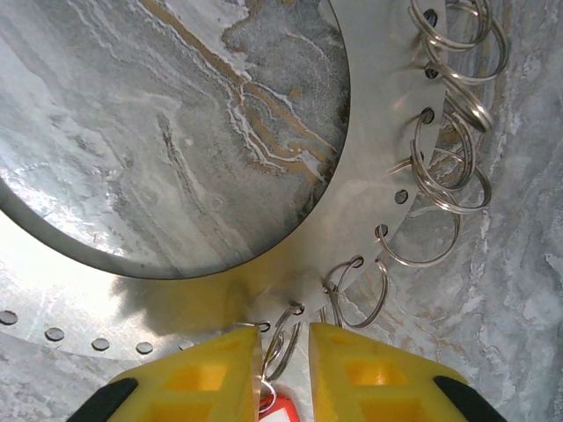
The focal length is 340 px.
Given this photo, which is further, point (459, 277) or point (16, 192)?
point (459, 277)

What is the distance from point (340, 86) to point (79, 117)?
6.2cm

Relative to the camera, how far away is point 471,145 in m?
0.098

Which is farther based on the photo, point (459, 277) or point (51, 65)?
point (459, 277)

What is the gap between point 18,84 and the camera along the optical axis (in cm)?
7.1

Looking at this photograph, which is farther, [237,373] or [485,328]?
[485,328]

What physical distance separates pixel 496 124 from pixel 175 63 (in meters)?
0.091

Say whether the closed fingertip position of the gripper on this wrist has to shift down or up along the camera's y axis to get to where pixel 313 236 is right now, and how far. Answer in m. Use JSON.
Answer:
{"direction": "up", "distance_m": 0.028}

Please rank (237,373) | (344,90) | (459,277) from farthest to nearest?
(459,277) > (344,90) > (237,373)

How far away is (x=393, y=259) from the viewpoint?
0.111 meters

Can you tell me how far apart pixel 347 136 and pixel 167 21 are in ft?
0.166

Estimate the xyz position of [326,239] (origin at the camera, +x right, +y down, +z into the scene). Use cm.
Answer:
(1.3, 0.8, 10.2)

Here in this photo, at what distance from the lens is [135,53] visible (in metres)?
0.074

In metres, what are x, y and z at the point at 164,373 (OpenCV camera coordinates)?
(-0.023, 0.032, 0.067)

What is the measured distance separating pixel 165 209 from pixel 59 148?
2.7 cm

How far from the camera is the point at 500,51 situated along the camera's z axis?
0.093 m

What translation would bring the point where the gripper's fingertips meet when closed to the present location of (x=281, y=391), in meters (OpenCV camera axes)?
(-0.002, 0.028, 0.027)

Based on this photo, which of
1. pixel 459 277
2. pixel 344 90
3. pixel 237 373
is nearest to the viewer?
pixel 237 373

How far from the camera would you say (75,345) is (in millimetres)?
95

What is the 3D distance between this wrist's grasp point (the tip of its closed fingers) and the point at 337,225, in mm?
36

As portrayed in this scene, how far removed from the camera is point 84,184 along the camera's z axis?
8.1 centimetres

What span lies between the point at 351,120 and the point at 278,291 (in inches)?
2.11

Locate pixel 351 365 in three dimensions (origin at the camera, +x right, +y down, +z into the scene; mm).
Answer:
(14, 32, 71)

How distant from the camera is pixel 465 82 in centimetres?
9.0

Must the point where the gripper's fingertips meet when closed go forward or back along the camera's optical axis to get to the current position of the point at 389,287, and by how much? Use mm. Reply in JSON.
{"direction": "forward", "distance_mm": 21}

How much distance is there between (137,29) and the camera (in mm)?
73

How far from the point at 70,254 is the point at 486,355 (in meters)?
0.156
